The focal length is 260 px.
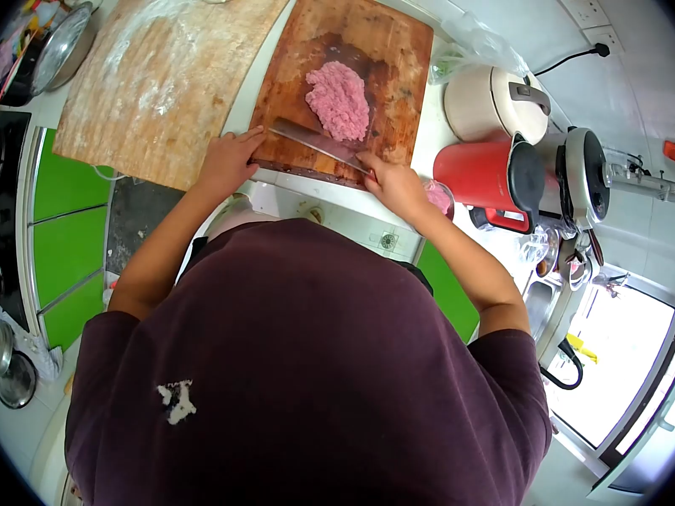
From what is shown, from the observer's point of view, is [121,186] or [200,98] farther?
[121,186]

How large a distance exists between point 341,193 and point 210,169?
27.3cm

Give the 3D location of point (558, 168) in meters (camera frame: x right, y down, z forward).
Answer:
(0.513, -0.188, 0.409)

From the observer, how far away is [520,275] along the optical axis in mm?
729

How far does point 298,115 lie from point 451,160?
35.7 cm

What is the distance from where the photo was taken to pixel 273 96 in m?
0.410

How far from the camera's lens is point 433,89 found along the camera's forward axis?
1.625ft

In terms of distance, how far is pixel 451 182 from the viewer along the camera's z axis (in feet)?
1.812

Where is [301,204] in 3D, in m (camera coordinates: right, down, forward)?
(-0.176, -0.234, 1.227)

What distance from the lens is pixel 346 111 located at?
0.431m

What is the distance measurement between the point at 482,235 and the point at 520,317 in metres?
0.409

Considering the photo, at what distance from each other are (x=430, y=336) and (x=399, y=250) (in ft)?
4.094

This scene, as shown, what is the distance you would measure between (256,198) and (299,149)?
2.649ft

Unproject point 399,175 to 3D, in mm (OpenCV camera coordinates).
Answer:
(97, -119, 382)

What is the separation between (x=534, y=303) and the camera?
0.933 meters

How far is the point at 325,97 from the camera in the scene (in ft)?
1.325

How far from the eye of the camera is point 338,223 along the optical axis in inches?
49.84

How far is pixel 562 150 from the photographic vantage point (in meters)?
0.399

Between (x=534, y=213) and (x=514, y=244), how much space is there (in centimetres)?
33.5
